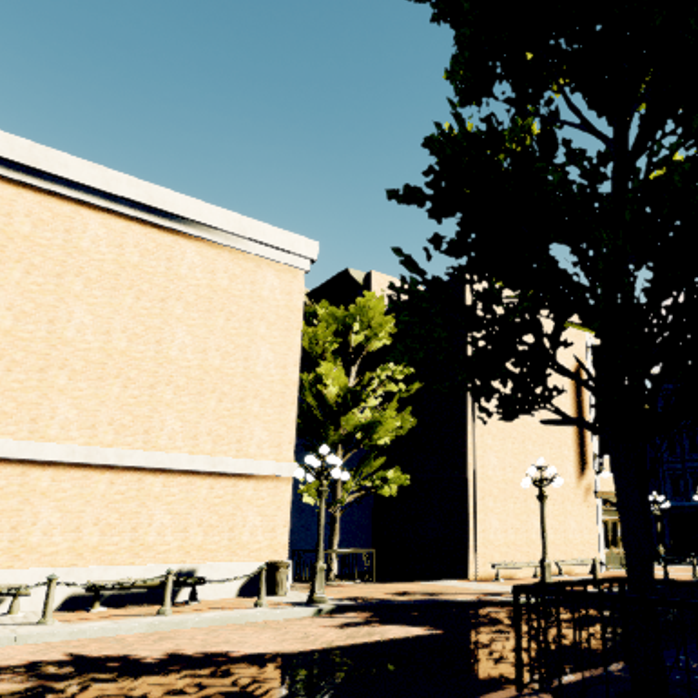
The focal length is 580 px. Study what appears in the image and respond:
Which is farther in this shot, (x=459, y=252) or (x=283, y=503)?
(x=283, y=503)

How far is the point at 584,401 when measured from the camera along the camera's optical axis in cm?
2494

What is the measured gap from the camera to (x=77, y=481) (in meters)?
14.1

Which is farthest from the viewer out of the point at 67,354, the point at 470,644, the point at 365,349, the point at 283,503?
the point at 365,349

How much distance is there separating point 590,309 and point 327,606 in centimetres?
993

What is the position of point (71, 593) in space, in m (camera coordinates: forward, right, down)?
(13.35, -5.87, 5.36)

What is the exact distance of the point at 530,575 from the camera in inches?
814

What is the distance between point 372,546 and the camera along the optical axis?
972 inches

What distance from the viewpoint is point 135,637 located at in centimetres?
1027

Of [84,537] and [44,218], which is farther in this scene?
[44,218]

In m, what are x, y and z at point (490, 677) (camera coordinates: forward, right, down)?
(6.72, 1.75, 4.05)

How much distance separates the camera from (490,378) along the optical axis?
16.4ft

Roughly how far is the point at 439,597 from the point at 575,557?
35.3 feet

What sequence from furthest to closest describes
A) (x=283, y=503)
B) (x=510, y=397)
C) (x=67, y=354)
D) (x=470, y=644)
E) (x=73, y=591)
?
(x=283, y=503) > (x=67, y=354) > (x=73, y=591) > (x=470, y=644) > (x=510, y=397)

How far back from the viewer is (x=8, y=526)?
13.2m

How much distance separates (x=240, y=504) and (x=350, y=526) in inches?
386

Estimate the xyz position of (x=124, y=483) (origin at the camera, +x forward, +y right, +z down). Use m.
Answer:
(14.54, -5.17, 3.24)

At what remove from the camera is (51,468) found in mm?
13895

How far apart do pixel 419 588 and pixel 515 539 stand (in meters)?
5.71

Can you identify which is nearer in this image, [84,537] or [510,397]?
[510,397]

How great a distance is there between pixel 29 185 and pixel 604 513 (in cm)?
2373

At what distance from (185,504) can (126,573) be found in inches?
78.0

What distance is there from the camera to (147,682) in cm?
711
